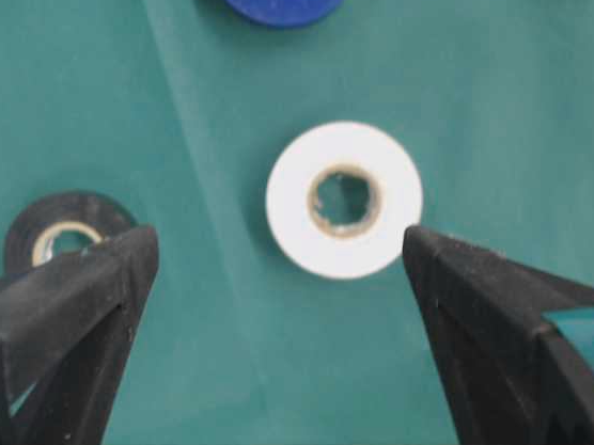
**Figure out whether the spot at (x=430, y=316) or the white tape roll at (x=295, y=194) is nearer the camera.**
spot at (x=430, y=316)

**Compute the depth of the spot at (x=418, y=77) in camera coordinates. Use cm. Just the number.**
35.1

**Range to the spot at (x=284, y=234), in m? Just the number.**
0.340

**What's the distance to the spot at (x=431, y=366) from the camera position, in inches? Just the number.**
14.6

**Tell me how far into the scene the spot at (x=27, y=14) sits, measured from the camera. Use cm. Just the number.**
34.0

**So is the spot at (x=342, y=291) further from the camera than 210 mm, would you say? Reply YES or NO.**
YES

